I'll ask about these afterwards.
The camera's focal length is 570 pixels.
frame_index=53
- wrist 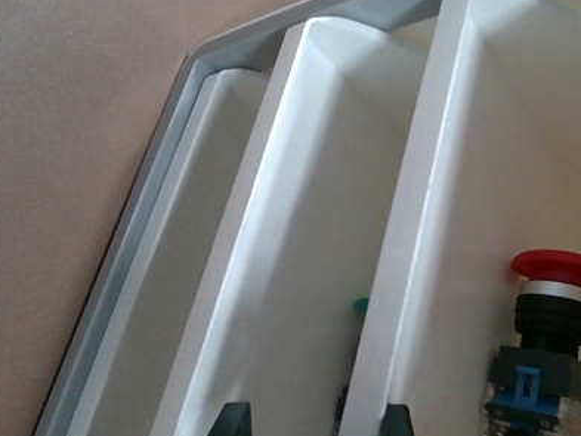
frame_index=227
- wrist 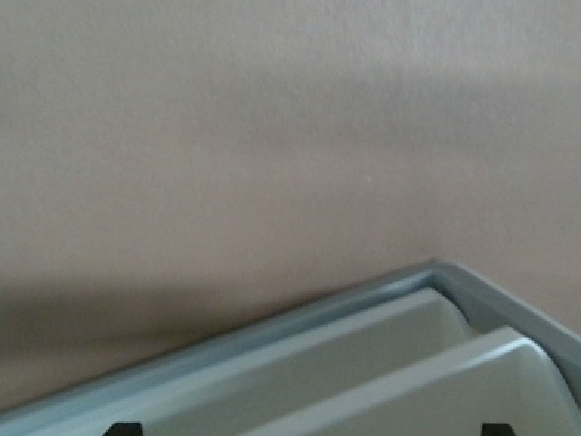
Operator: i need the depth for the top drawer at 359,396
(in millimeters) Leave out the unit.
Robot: 197
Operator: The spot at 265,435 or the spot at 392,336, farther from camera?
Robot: spot at 392,336
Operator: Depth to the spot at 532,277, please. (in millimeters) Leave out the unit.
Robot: 312
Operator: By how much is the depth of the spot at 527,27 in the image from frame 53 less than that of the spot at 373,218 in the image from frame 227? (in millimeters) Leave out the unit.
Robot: 80
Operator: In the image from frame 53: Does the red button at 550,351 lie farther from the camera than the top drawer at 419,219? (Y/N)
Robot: Y
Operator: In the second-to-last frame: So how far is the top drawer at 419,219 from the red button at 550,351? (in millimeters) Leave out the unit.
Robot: 87
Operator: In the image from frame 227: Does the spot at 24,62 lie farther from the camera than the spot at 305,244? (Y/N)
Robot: N
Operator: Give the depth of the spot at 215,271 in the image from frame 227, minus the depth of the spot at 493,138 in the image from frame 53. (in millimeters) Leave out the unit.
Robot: 55
